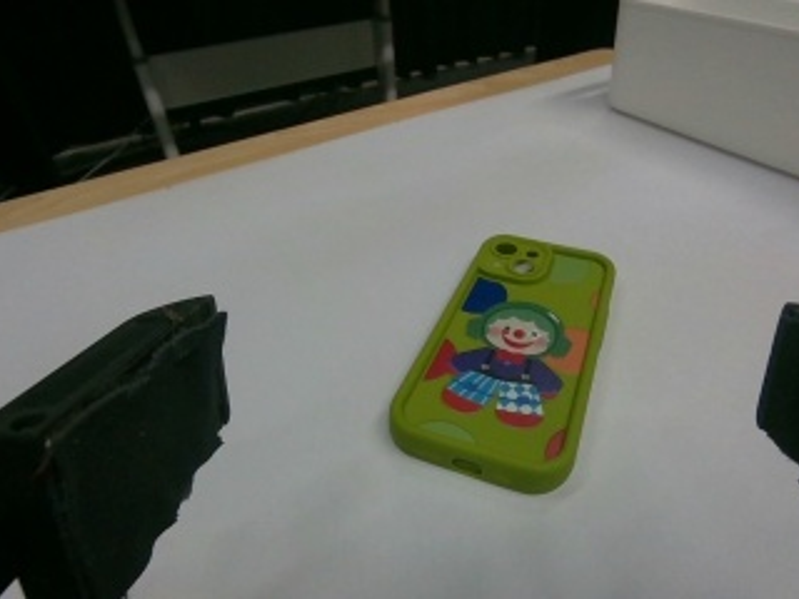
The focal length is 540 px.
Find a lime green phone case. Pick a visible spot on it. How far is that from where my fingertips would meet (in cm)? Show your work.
Where the fingertips would meet: pixel (488, 335), depth ≈ 11.4 cm
Lime green phone case: pixel (488, 405), depth ≈ 22.1 cm
Ahead = object depth - fingertip depth = 22.1 - 11.4 = 10.7 cm
Right of the fingertips ≈ 0.9 cm
Down from the fingertips ≈ 3.6 cm
Straight-line distance = sqrt(ahead^2 + right^2 + down^2) = sqrt(10.7^2 + 0.9^2 + 3.6^2) = 11.3 cm
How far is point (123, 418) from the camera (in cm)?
6.6
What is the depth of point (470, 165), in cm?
41.4
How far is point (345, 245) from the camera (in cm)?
33.2
